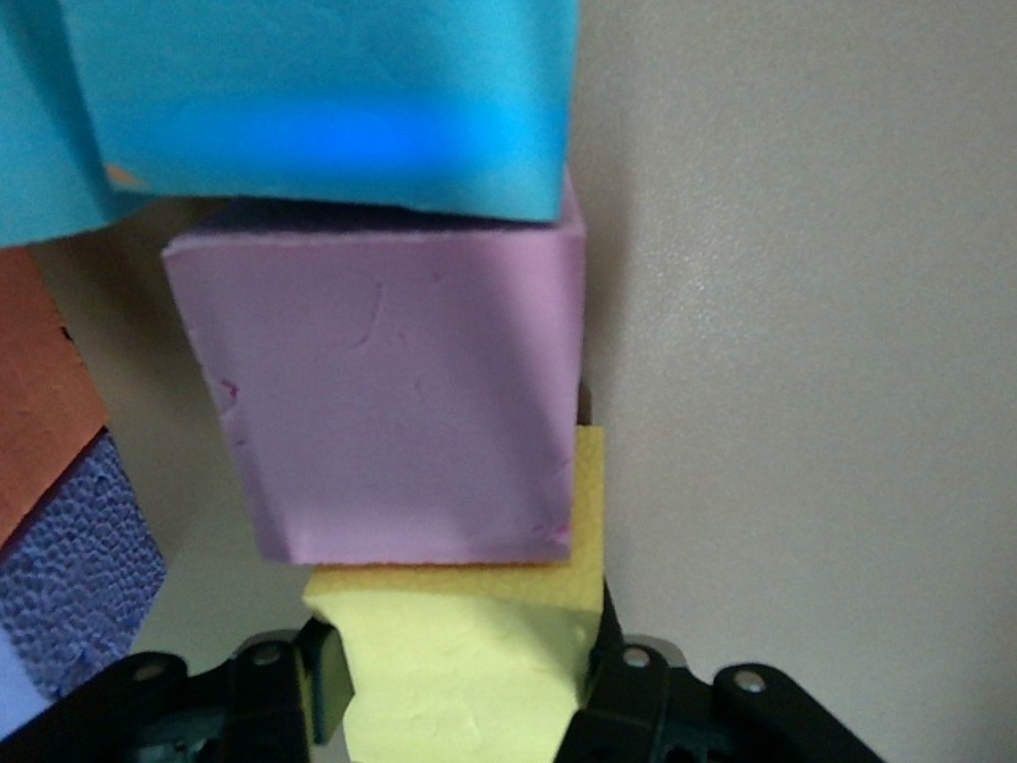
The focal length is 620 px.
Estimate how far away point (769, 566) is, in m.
0.197
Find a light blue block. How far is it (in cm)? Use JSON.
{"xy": [418, 104], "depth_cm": 7.5}
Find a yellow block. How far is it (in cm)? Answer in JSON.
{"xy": [467, 655], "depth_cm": 12.5}
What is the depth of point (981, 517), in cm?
18.5
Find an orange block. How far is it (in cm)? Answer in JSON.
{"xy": [51, 406], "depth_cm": 14.9}
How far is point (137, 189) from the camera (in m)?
0.082
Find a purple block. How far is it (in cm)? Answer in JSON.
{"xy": [386, 350], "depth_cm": 9.4}
